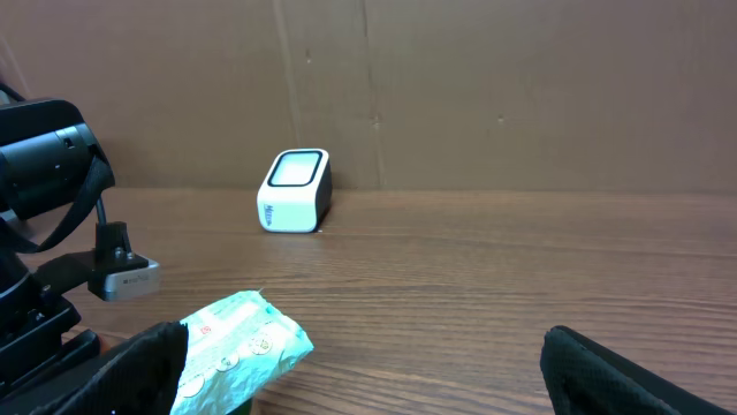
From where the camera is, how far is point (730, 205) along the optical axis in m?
0.485

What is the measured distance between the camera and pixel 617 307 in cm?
34.4

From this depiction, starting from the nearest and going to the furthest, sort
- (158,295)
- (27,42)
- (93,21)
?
(158,295), (93,21), (27,42)

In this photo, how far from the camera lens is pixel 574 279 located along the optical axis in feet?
1.264

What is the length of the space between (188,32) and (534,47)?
1.796 ft

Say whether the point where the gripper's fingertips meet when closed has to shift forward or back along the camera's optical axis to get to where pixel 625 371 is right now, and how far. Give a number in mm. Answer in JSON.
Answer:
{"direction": "back", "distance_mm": 27}

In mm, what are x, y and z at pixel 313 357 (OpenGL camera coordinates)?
(-45, -134, -329)

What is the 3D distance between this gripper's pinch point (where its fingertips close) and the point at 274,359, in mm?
128

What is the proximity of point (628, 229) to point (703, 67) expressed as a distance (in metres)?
0.223

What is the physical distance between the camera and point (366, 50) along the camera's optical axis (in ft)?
1.839

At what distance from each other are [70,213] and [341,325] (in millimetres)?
235

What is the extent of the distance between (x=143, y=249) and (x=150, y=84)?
1.105 ft

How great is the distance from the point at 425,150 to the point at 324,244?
23.1cm

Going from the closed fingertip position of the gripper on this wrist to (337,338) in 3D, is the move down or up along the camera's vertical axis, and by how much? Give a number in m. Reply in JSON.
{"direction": "down", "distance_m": 0.088}

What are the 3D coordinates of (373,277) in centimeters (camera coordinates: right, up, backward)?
(1.0, -8.1, -42.5)

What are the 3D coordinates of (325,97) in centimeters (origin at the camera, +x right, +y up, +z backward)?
(-6.5, 17.7, -61.0)

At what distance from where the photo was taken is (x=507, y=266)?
0.417 meters

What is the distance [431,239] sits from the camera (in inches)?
19.18

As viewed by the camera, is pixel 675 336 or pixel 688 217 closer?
pixel 675 336

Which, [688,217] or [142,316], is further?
[688,217]

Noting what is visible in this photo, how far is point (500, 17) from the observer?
49.7 centimetres

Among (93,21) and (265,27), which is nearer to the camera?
(265,27)

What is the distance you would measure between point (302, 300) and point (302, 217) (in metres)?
0.149

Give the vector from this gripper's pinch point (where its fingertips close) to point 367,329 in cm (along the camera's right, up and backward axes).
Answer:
(0.3, -8.1, -25.8)

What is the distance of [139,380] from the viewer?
7.7cm

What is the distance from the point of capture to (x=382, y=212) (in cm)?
57.2

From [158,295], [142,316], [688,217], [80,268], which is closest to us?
[80,268]
